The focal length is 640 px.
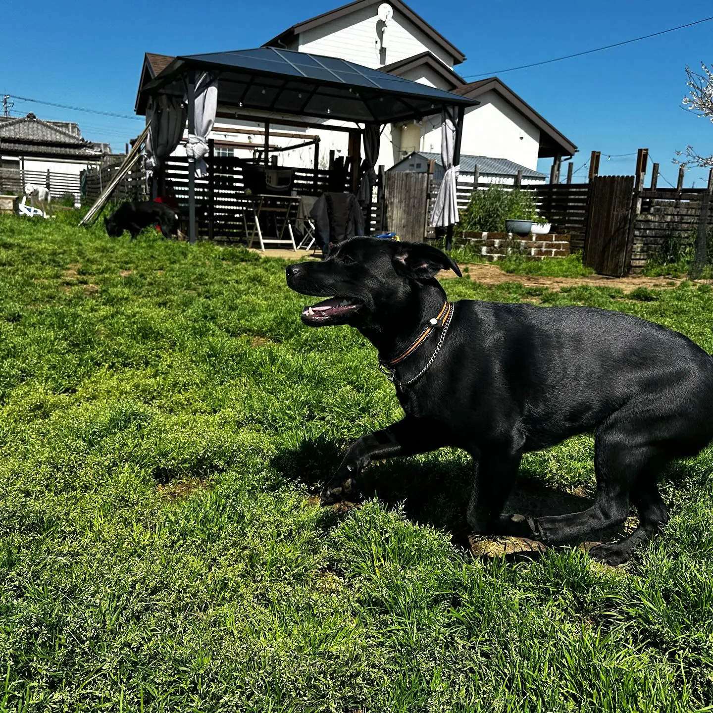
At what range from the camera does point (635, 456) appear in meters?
2.71

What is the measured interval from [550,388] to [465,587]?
0.93m

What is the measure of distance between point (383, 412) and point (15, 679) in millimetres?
2850

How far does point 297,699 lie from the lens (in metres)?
1.98

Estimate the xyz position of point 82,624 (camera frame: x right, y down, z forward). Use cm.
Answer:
(-92, 90, 215)

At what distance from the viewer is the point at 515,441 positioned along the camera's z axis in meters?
2.77

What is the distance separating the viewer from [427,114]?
16.5 m

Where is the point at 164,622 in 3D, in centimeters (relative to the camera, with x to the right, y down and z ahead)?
(-68, 94, 225)

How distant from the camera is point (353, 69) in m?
15.5

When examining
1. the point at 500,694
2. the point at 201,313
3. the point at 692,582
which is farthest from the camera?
the point at 201,313

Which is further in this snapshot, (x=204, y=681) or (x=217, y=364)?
(x=217, y=364)

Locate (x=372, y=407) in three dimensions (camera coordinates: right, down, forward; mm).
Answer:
(111, 363, 4520)

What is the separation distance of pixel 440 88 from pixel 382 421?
28373 mm

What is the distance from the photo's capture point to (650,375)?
2.74m

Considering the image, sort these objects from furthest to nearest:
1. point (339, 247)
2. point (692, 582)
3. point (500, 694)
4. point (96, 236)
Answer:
point (96, 236) → point (339, 247) → point (692, 582) → point (500, 694)

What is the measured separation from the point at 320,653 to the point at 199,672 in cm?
40

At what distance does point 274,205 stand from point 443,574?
578 inches

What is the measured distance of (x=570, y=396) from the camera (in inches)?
110

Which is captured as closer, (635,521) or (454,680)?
(454,680)

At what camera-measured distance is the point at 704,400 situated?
2.72 m

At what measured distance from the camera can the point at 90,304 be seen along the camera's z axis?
7168 millimetres

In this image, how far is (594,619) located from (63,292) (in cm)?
712

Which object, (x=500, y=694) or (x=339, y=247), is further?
(x=339, y=247)
